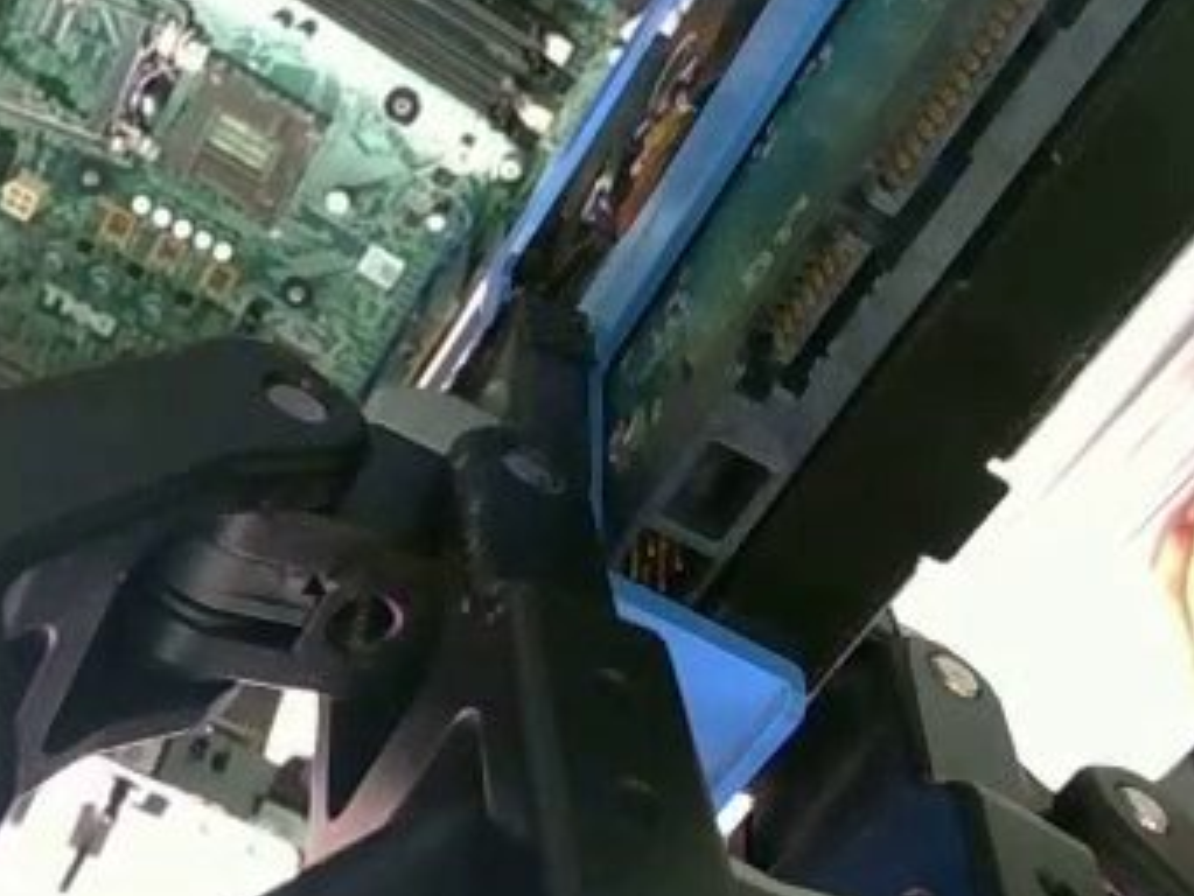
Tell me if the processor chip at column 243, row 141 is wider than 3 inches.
No
